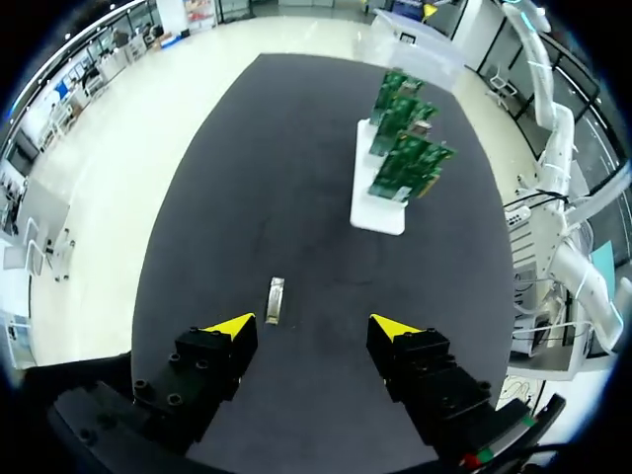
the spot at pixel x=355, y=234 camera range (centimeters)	28.3
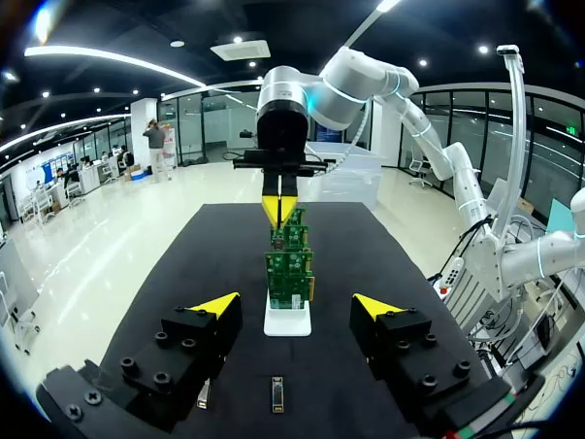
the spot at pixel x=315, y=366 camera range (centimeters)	24.9
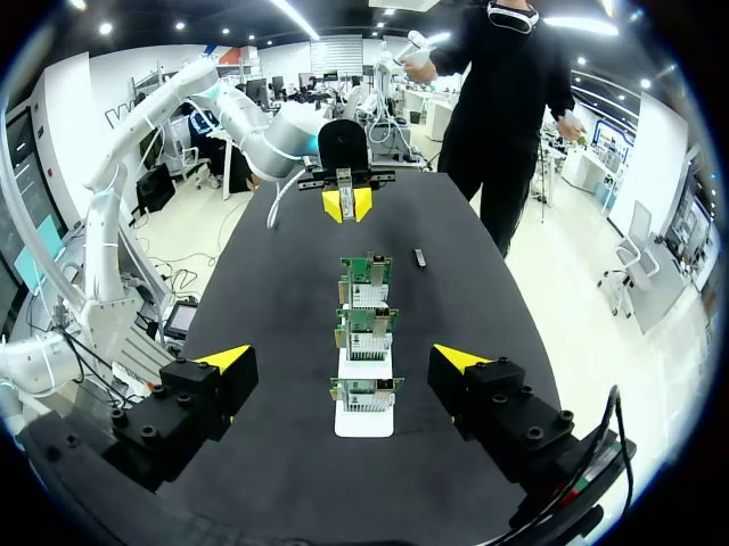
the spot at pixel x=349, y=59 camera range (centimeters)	372.5
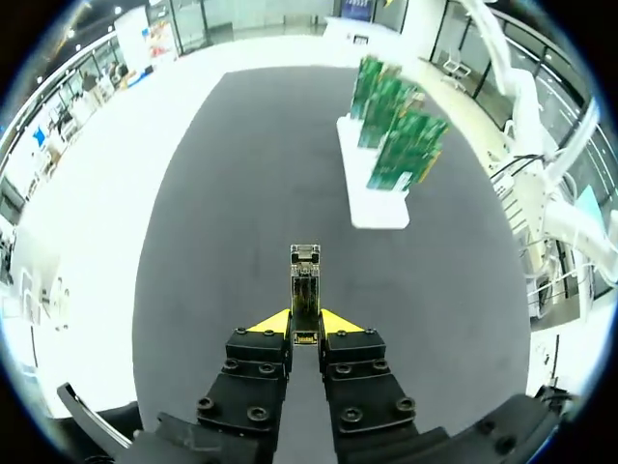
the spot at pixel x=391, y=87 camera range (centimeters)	17.4
